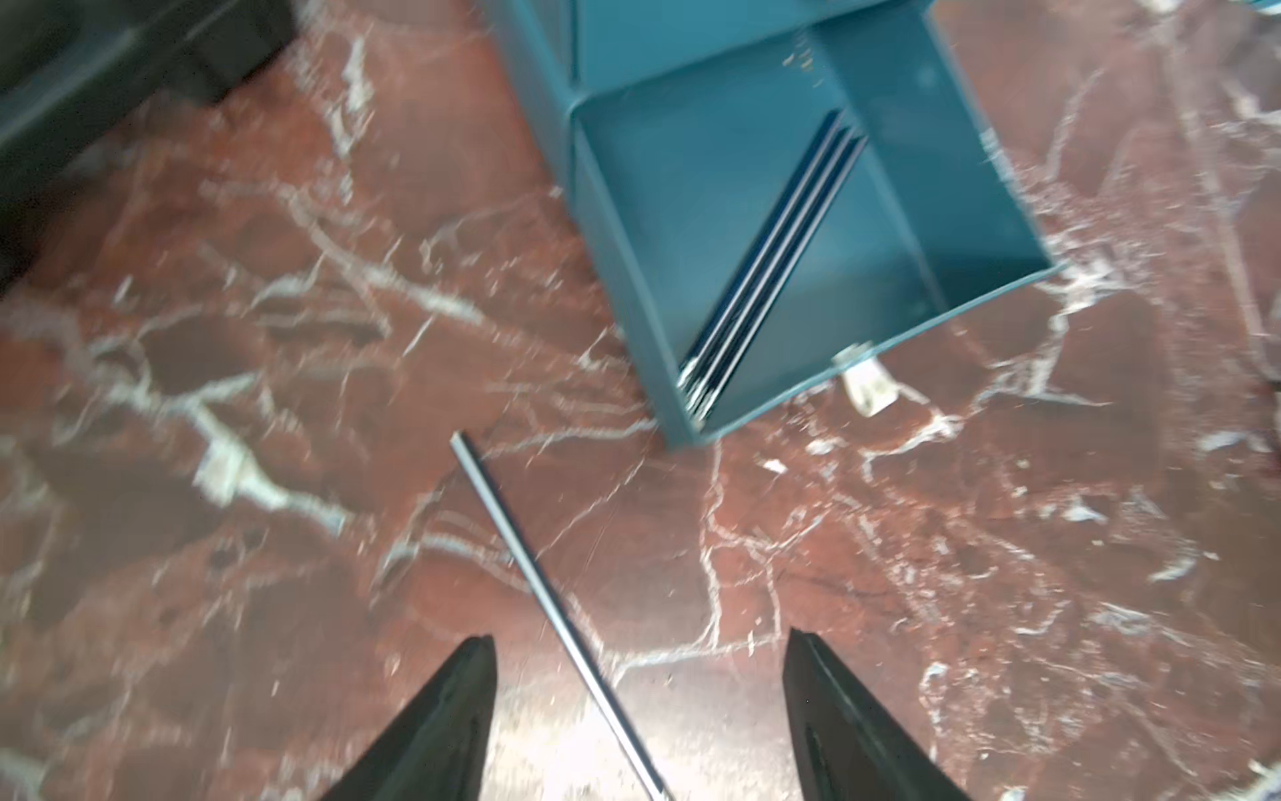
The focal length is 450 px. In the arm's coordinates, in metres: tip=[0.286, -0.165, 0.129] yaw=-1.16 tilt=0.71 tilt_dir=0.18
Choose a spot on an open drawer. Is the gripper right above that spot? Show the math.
Open drawer: at (692, 209)
Spot straight below the gripper: (591, 571)
Gap right in the picture ≈ 0.049 m
Gap up in the picture ≈ 0.174 m
Picture right, in the arm's axes = (cos(yaw), sin(yaw)) = (cos(-1.16), sin(-1.16)) = (0.399, -0.917)
Picture up, in the arm's axes = (-sin(yaw), cos(yaw)) = (0.917, 0.399)
Move = gap right × picture right + gap up × picture up = 0.049 × (0.399, -0.917) + 0.174 × (0.917, 0.399) = (0.179, 0.024) m
New position = tip + move = (0.286, -0.165) + (0.179, 0.024) = (0.465, -0.141) m
Length of the move = √(0.179² + 0.024²) = 0.181 m
Lined up (within 0.02 m)? 0.181 ≥ 0.02, so no
